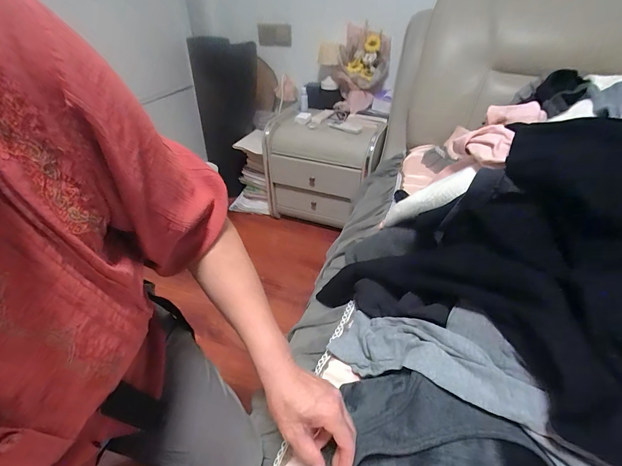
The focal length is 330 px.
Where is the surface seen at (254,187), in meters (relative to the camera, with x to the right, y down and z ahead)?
(-0.296, -0.239, 1.693)

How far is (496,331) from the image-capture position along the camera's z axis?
0.403 meters

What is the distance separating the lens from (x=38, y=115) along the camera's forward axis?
0.623 feet

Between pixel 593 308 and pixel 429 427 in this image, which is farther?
pixel 429 427

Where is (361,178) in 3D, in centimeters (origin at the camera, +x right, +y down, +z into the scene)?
(19.5, -21.0, 126.1)

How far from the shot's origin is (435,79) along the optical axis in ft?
3.606

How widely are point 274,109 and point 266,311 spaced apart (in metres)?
1.399

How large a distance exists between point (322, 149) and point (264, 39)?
686 mm

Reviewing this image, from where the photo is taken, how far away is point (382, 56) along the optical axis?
1316 millimetres

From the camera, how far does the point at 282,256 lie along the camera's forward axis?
141.9cm

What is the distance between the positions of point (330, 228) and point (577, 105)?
42.25 inches

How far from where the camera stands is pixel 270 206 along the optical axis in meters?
1.596

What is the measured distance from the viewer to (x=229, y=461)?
427 mm

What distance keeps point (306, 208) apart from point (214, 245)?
1.104 meters

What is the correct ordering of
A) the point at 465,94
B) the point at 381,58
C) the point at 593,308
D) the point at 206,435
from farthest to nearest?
the point at 381,58, the point at 465,94, the point at 206,435, the point at 593,308

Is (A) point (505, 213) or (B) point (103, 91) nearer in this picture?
(B) point (103, 91)

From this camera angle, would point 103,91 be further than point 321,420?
No

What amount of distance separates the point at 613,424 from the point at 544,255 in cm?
17.4

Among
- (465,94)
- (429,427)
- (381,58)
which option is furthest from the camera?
(381,58)

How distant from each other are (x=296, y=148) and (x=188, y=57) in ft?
2.333

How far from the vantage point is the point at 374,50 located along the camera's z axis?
1.324 m

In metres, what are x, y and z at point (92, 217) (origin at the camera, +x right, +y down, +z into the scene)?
(-0.155, -0.011, 0.232)

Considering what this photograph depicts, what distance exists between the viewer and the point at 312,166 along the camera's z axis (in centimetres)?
132.4
